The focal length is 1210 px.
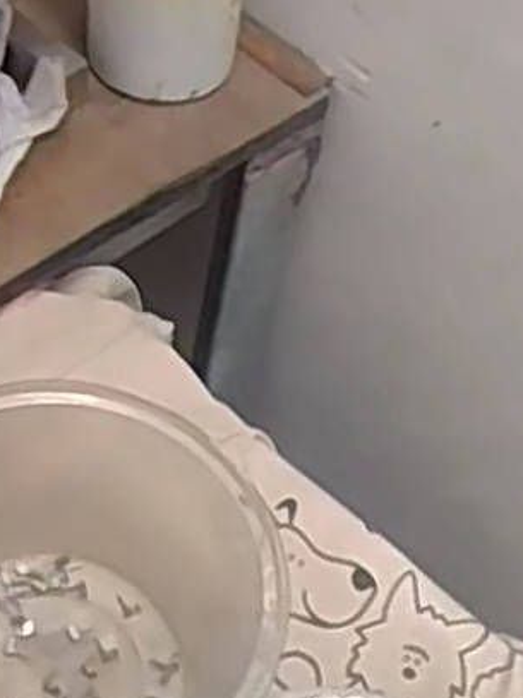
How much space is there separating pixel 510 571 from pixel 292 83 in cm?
30.3

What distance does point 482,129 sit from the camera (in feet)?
1.85

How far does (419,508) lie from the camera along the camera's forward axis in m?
0.71

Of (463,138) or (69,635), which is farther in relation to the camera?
(463,138)

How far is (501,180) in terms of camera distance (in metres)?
0.59

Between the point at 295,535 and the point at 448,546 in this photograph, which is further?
the point at 448,546

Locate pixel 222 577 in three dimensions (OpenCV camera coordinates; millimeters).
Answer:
(-15, 87, 467)

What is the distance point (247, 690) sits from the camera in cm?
37.3

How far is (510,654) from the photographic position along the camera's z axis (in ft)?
1.53

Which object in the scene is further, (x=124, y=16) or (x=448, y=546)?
(x=448, y=546)

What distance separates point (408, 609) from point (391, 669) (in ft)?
0.08

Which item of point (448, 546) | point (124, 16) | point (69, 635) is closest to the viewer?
point (69, 635)

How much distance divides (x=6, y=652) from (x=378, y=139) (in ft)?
0.99

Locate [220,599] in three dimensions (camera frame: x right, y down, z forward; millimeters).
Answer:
(-16, 94, 464)

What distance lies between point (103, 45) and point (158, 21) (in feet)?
0.09

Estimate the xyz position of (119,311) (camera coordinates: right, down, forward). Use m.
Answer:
(-0.064, -0.017, 0.538)

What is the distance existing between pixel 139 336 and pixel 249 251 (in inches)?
5.54

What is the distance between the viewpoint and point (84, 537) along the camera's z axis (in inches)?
18.33

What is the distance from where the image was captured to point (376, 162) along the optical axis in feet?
1.97

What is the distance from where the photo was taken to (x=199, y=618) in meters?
0.46

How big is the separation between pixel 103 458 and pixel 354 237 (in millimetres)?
229

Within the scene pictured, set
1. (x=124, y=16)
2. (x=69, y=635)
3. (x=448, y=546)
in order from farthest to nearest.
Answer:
(x=448, y=546) → (x=124, y=16) → (x=69, y=635)

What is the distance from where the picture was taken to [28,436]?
18.31 inches
